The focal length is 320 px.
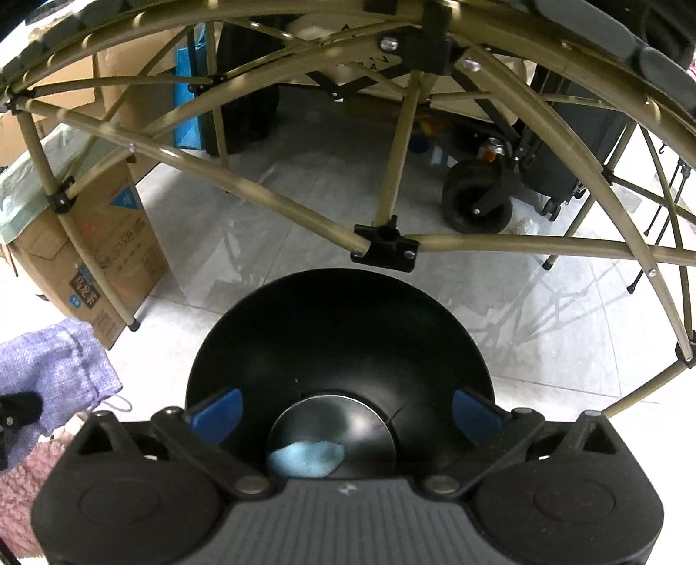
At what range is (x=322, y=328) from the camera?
31.6 cm

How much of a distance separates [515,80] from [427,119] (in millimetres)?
1029

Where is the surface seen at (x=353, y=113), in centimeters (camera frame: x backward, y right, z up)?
(-104.7, 1.4, 75.4)

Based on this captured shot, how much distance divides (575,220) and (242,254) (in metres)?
0.725

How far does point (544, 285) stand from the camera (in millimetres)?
669

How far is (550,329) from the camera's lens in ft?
1.971

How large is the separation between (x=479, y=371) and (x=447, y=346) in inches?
1.55

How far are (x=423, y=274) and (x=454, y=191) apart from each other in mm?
204

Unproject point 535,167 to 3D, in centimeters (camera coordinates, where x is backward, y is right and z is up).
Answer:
(-68.7, 49.0, 38.8)

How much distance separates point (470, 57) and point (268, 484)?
0.570 ft

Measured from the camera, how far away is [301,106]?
3.541ft

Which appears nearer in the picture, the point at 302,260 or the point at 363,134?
the point at 302,260

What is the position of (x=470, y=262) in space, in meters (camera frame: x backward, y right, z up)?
(-0.679, 0.269, 0.116)

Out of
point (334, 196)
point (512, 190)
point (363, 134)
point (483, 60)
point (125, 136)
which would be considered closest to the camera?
point (483, 60)

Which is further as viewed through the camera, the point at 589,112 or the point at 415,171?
the point at 415,171

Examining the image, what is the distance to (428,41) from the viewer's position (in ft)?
0.344

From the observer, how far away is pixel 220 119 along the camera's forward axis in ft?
1.880

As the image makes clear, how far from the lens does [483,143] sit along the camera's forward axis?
71.5 cm

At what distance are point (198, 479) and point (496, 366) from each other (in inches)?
22.76

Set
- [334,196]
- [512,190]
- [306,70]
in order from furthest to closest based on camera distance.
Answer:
[334,196], [512,190], [306,70]

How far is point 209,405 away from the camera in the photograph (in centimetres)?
10.4

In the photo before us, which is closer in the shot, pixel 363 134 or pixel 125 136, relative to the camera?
pixel 125 136

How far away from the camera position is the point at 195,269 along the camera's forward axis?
0.603 meters
